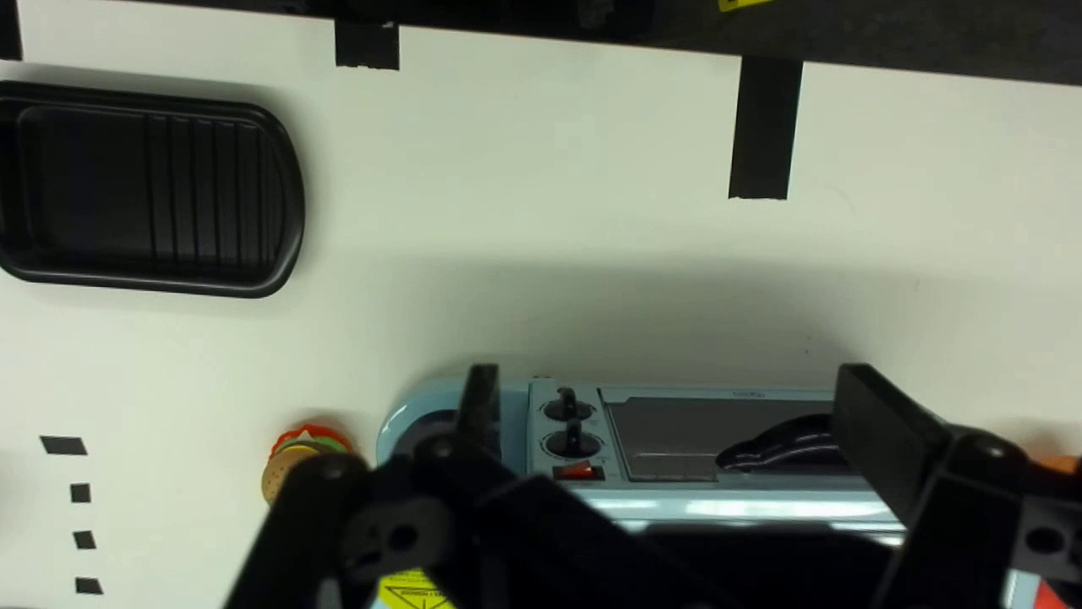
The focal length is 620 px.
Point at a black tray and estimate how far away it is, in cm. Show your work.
Location: (84, 186)
Opposite edges: (141, 288), (156, 95)
Size in pixels = √((156 − 141)² + (288 − 95)²) = 194 px
Actual size ≈ 15.2 cm
Distance from the camera = focal length × actual size / size in pixels = 620 × 15.2 / 194 = 48.6 cm
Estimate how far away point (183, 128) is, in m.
0.487
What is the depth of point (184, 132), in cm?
48.7
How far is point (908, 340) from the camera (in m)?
0.555
